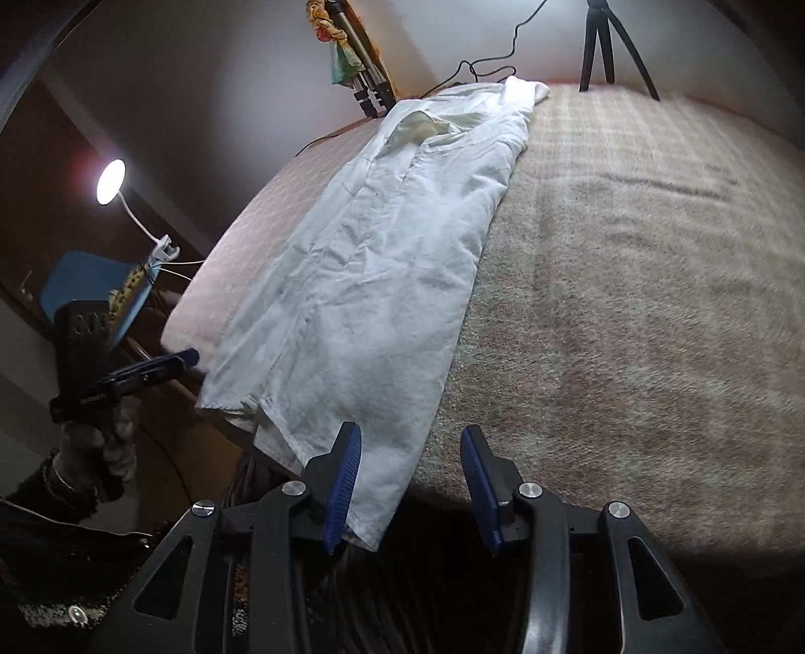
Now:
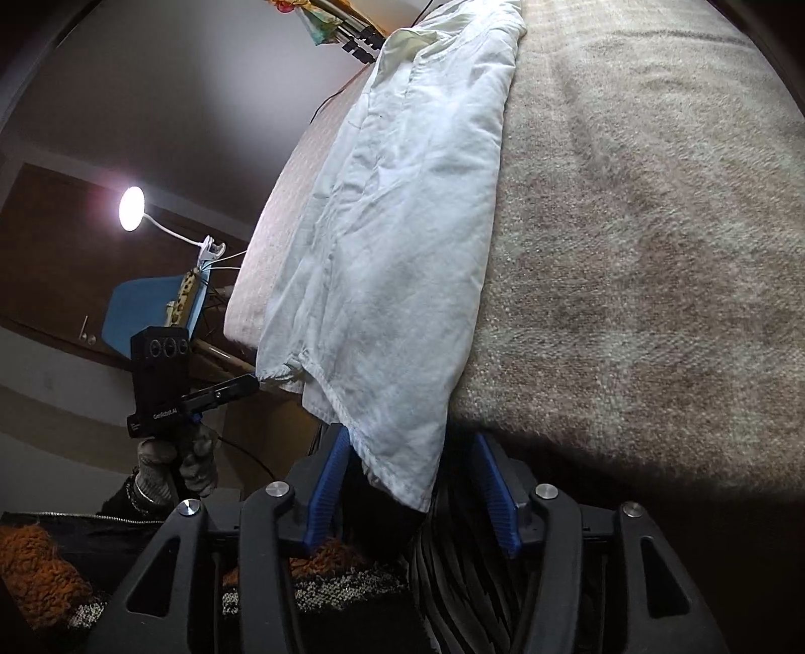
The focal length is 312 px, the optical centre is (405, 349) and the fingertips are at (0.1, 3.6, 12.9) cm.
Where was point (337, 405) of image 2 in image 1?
[303, 456]
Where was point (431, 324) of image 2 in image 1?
[405, 413]
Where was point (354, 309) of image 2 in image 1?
[333, 381]
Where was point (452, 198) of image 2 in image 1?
[432, 311]
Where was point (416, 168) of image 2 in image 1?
[403, 267]
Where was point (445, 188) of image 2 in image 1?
[427, 300]
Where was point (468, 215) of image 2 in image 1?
[443, 328]
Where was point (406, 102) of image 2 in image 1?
[403, 189]
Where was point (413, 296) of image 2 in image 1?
[391, 387]
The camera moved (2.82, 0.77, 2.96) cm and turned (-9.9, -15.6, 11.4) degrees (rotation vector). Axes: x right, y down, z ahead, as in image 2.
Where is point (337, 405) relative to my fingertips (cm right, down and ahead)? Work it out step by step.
In image 1: (303, 456)
Lens distortion: too large to triangulate
Depth by eye ≈ 14.1 cm
Right of the camera = (x − centre x) × depth / focal length = (337 − 405) × 14.1 / 312 = -3.1 cm
Down from the camera = (y − centre y) × depth / focal length = (405 − 349) × 14.1 / 312 = 2.5 cm
Offset = (right, down, depth) − fingertips = (-3.1, 2.5, 14.1) − (0.1, 3.6, 12.9) = (-3.2, -1.1, 1.2) cm
Is that point where the fingertips would close? maybe
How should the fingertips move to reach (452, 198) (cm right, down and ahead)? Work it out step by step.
In image 1: (432, 311)
Lens distortion: too large to triangulate
Depth by eye ≈ 12.7 cm
Right of the camera ≈ 2.1 cm
Down from the camera ≈ -6.7 cm
Offset = (right, down, depth) − fingertips = (2.1, -6.7, 12.7) − (0.1, 3.6, 12.9) = (2.0, -10.3, -0.2) cm
Is that point where the fingertips would close? no
